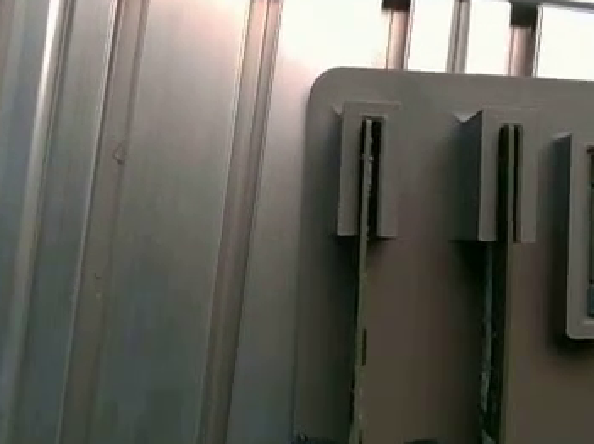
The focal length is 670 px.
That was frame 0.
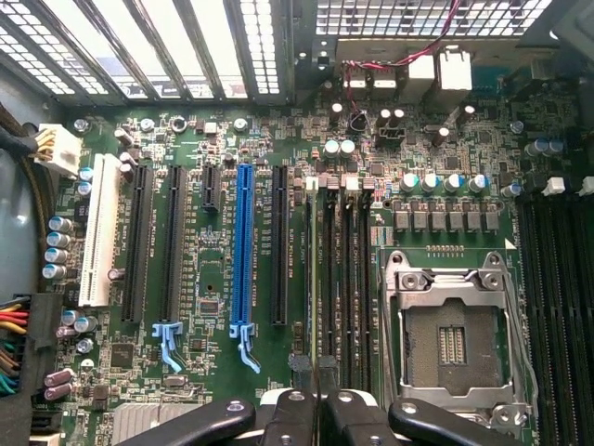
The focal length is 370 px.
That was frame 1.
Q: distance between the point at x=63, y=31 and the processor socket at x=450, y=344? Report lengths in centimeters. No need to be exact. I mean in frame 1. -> approx 25cm
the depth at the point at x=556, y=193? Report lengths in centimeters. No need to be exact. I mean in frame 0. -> 19cm from the camera.
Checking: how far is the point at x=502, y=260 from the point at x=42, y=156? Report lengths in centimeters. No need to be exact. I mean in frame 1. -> Roughly 26cm.
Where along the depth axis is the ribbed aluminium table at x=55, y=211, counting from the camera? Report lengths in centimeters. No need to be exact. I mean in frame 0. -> That's 20cm.
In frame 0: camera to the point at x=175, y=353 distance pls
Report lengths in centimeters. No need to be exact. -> The depth is 20cm.
